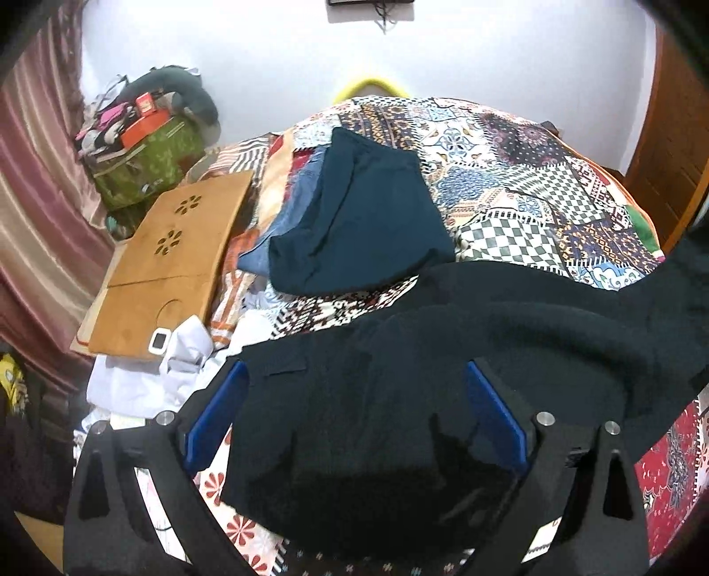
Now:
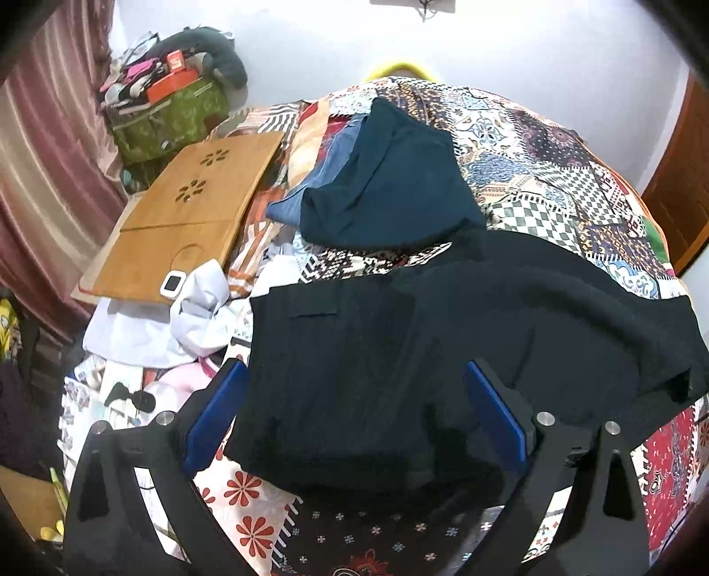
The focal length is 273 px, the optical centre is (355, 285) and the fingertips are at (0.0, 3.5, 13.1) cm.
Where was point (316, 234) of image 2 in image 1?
[284, 284]
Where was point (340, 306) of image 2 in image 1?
[308, 362]
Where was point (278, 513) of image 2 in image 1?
[270, 552]
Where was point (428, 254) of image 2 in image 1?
[397, 291]
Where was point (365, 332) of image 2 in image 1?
[335, 386]
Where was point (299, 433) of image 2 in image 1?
[286, 473]
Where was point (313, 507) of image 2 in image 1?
[297, 547]
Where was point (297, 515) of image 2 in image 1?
[285, 553]
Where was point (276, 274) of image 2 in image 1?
[248, 330]
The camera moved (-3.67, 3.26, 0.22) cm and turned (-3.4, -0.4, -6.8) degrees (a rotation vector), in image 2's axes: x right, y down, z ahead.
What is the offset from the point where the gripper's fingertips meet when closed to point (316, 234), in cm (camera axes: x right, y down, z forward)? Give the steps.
Match in image 1: (284, 284)
Lens distortion: small
Corrected for the turn = (284, 284) rotated by (3.4, 0.4, 6.8) degrees = (287, 260)
Disparity in x = 287 - 316 = -29 px
Pixels from centre = 287 - 355 = -68 px
Depth = (focal length · move right - pixels from centre · move ahead) / disparity = (273 · (-3.67) - (-68) · 0.22) / (-29) = (-1001.91 - (-14.96)) / (-29) = -986.95 / (-29) = 34.0 cm
Right of the camera ≈ -4.9 cm
Down from the camera ≈ -6.5 cm
From the fingertips = (right, down, depth) - fingertips = (-4.9, -6.5, 34.0) - (0.0, 3.5, 13.1) = (-4.9, -10.0, 20.9) cm
Between the fingers? no
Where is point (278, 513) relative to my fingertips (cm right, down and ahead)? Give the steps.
Match in image 1: (270, 552)
Lens distortion: too large to triangulate
Depth ≈ 14.3 cm
Right of the camera ≈ -5.7 cm
Down from the camera ≈ 16.9 cm
From the fingertips = (right, down, depth) - fingertips = (-5.7, 16.9, 14.3) - (0.0, 3.5, 13.1) = (-5.7, 13.4, 1.2) cm
Between the fingers? no
